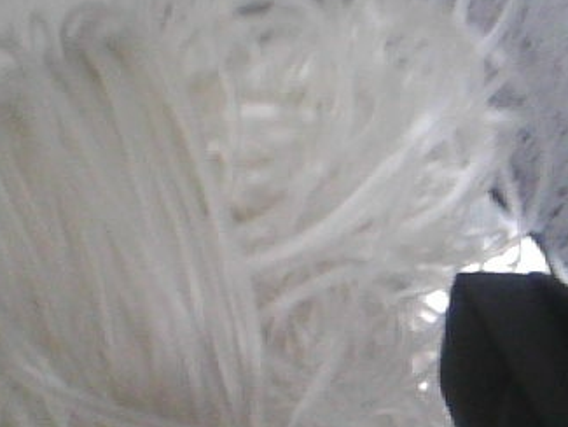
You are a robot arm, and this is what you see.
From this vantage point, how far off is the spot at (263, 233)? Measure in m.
0.154 m.
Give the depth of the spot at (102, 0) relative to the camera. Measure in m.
0.187 m.
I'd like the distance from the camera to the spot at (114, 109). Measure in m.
0.145 m.
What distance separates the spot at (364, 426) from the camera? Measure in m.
0.156 m.
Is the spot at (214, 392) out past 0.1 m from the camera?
Yes.
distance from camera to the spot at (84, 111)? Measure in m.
0.145 m.
